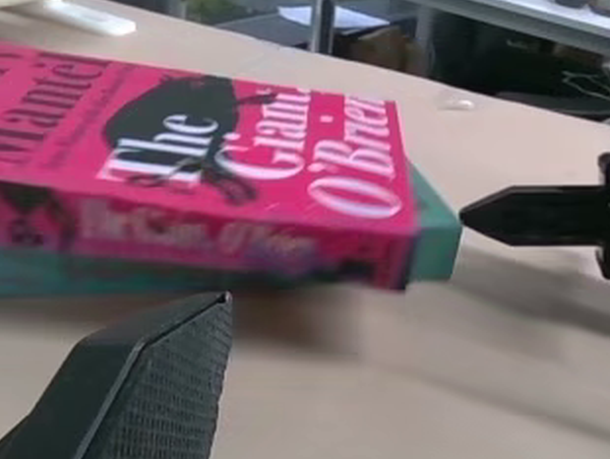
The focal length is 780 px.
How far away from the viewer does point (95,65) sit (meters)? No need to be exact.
Around 0.42 m

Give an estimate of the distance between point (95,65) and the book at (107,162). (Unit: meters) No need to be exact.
Around 0.12 m

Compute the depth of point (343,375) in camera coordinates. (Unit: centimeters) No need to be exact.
Around 32 cm

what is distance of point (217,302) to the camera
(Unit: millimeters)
Around 104 mm

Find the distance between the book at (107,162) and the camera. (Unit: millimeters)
Around 321 mm

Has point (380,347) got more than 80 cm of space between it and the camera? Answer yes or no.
No

